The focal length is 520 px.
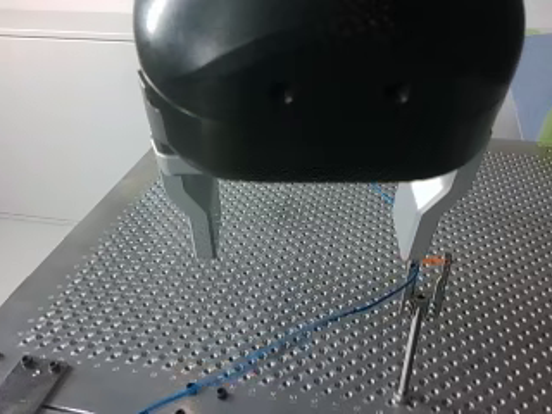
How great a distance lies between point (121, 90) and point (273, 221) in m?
1.05

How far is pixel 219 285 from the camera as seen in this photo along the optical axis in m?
0.63

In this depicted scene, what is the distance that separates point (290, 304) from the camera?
0.60 metres

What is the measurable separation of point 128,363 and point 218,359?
3.58 inches

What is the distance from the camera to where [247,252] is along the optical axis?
2.261 feet

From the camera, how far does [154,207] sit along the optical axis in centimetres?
78.6

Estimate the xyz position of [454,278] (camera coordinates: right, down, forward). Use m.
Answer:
(0.219, 0.088, 0.644)

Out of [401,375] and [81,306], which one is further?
[81,306]

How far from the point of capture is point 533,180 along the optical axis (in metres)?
0.86

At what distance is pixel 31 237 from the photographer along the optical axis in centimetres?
191.5

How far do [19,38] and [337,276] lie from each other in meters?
1.41

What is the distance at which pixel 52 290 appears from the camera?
62.4 centimetres

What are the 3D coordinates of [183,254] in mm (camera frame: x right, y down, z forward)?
(-121, 62, 686)

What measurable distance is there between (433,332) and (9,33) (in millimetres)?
1566

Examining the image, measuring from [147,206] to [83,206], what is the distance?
1.23 meters

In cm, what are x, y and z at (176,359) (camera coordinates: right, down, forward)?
(-10.2, 15.6, 53.2)

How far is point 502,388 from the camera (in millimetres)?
501

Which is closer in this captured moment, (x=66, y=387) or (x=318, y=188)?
(x=66, y=387)

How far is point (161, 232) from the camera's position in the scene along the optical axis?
2.399ft

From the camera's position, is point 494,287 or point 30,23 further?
point 30,23

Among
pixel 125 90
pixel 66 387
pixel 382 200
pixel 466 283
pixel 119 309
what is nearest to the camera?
pixel 66 387

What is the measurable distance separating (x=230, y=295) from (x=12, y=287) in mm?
1339

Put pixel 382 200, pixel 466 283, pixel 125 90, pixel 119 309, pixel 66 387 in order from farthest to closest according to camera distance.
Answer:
pixel 125 90 → pixel 382 200 → pixel 466 283 → pixel 119 309 → pixel 66 387
